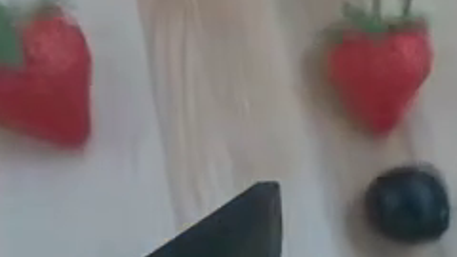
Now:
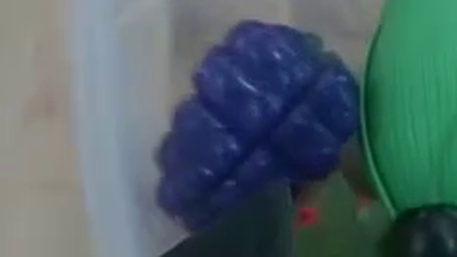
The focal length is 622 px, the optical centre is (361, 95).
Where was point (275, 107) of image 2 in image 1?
out of view
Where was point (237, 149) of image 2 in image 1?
out of view
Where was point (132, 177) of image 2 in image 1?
out of view
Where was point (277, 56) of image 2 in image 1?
out of view
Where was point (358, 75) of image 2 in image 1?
out of view
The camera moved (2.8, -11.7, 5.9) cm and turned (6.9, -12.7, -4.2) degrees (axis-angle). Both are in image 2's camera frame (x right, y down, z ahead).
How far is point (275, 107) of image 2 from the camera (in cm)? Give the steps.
Match in image 1: out of view, so can't triangulate
Depth ≈ 16.3 cm
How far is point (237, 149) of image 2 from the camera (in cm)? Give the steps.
Match in image 1: out of view, so can't triangulate
Depth ≈ 16.3 cm
